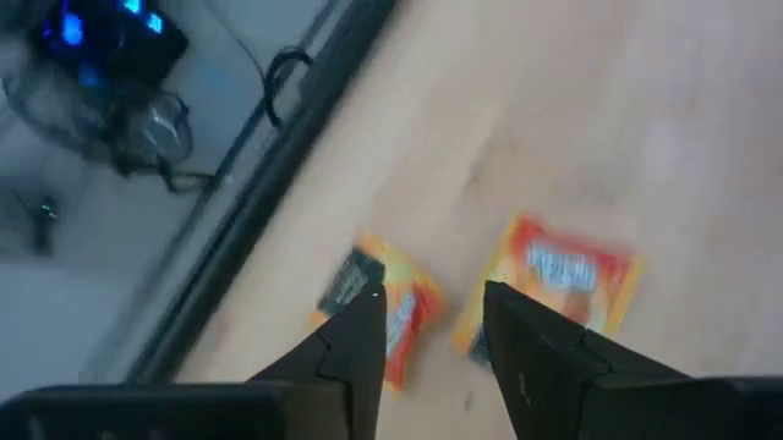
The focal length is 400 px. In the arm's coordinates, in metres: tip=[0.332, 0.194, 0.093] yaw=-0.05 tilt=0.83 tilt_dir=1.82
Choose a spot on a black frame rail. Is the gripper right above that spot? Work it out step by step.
Black frame rail: pixel (264, 194)
Where the gripper would land: (476, 340)
Offset right in the picture ~ -0.129 m
Offset up in the picture ~ 0.098 m
Picture right, in the arm's axes = (cos(yaw), sin(yaw)) = (cos(-0.05), sin(-0.05)) = (0.999, -0.050)
Picture up, in the arm's axes = (-sin(yaw), cos(yaw)) = (0.050, 0.999)
Move = offset right * picture right + offset up * picture up = -0.129 * (0.999, -0.050) + 0.098 * (0.050, 0.999) = (-0.124, 0.104) m
Target = tip + move = (0.332, 0.194) + (-0.124, 0.104) = (0.208, 0.298) m
Length of the move = sqrt((-0.124)**2 + 0.104**2) = 0.162 m
Lined up (within 0.02 m)? 0.162 >= 0.02, so no
